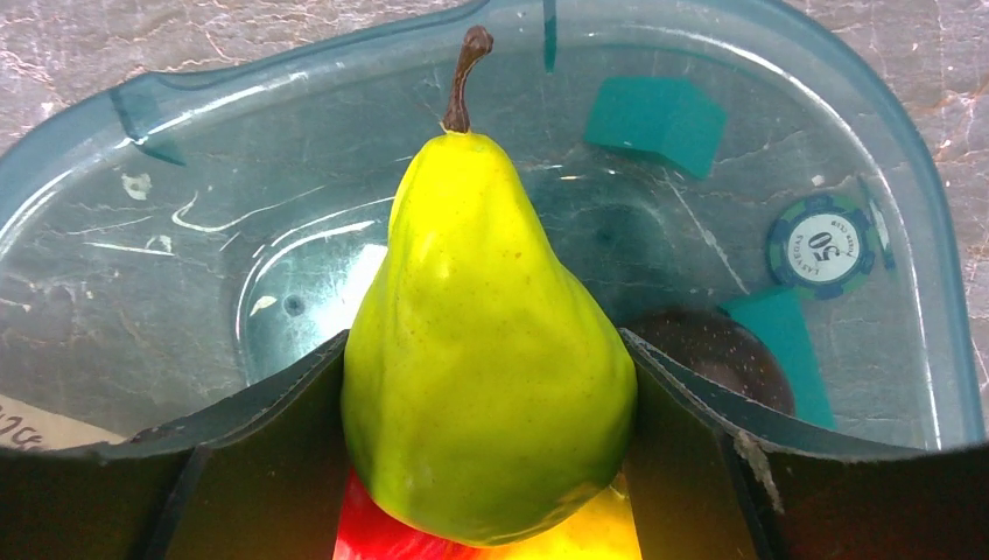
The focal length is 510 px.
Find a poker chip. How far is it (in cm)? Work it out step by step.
Location: (819, 247)
Opposite edges: (821, 194), (821, 299)
Size in pixels = 299 − 194 = 105 px
Real size ≈ 4.0 cm
Depth = focal length × real size ÷ size in pixels = 510 × 4.0 ÷ 105 = 19.4 cm
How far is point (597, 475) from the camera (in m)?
0.111
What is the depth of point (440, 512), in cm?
10.8
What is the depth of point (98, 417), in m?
0.217
